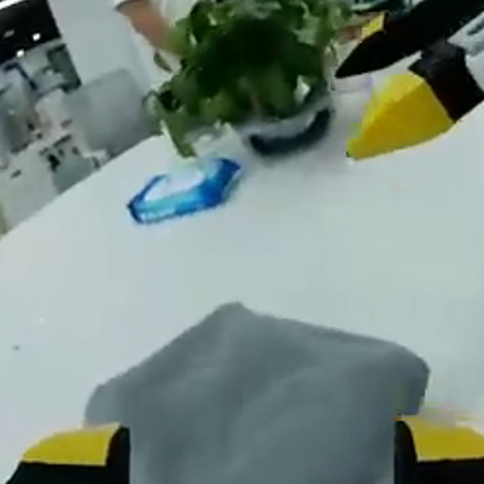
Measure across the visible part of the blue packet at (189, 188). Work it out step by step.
True size ≈ 18.2 cm
Edges: (131, 210), (238, 171)
Size in the image = sqrt((238 - 131)^2 + (210 - 171)^2) = 114 px
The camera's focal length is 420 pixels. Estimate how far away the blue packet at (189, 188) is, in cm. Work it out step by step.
Distance = focal length * true size / size in the image = 420 * 18.2 / 114 = 67.1 cm
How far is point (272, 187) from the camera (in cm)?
60.1
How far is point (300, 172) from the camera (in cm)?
61.4
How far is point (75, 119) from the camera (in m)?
2.214
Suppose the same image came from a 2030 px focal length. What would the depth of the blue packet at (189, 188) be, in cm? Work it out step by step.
Distance = focal length * true size / size in the image = 2030 * 18.2 / 114 = 324.1 cm
